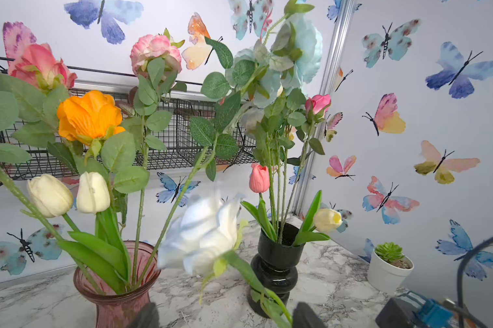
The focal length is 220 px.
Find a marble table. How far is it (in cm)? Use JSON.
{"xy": [7, 322], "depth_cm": 40.1}
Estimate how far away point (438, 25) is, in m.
0.570
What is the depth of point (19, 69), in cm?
27.5
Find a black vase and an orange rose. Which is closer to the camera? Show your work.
Black vase: at (275, 268), depth ≈ 44.9 cm
Orange rose: at (88, 115), depth ≈ 26.6 cm
Compare the depths: 26.6 < 44.9
Answer: orange rose
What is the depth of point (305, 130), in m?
0.502
